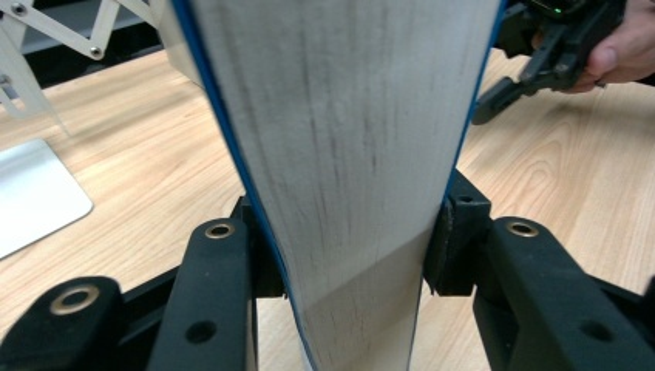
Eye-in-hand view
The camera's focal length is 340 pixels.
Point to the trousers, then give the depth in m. I'd need a view that shows the trousers, and this one doesn't.
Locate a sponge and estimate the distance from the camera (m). I'd need a view that shows the sponge, and this one doesn't.
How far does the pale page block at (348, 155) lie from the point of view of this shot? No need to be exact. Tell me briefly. The distance between the lens and the pale page block at (348, 155) is 0.05 m.
